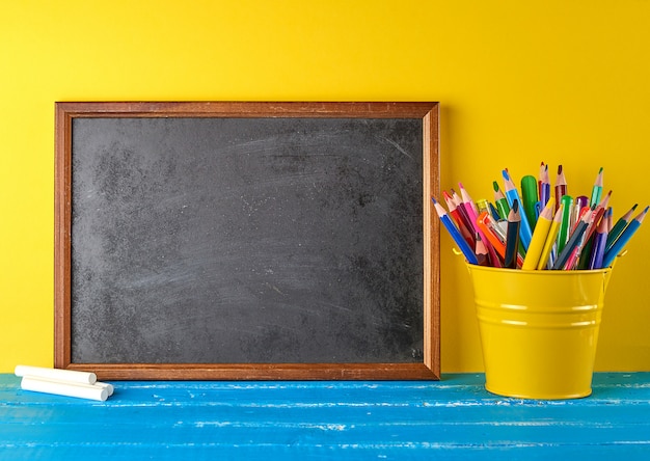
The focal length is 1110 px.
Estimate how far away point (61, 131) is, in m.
0.960
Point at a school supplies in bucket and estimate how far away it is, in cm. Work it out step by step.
Location: (538, 279)
Edge pixels: (542, 163), (542, 398)
Size in the image = 398 - 163 = 235 px
Real size ≈ 18.7 cm
Depth = focal length · real size / size in the image = 1110 · 18.7 / 235 = 88.3 cm
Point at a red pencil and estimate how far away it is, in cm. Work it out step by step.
Location: (560, 187)
Edge pixels: (557, 210), (561, 165)
Size in the image = √((561 - 557)² + (210 - 165)²) = 45 px
Real size ≈ 3.8 cm
Depth = focal length · real size / size in the image = 1110 · 3.8 / 45 = 93.7 cm
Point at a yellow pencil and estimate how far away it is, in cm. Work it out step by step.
Location: (539, 237)
Edge pixels: (527, 270), (552, 197)
Size in the image = √((552 - 527)² + (270 - 197)²) = 77 px
Real size ≈ 6.0 cm
Depth = focal length · real size / size in the image = 1110 · 6.0 / 77 = 86.5 cm
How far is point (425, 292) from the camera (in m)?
0.960
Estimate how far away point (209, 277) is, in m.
0.956
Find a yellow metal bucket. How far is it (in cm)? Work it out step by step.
Location: (539, 329)
Edge pixels: (527, 271), (551, 398)
Size in the image = √((551 - 527)² + (398 - 271)²) = 129 px
Real size ≈ 10.2 cm
Depth = focal length · real size / size in the image = 1110 · 10.2 / 129 = 87.8 cm
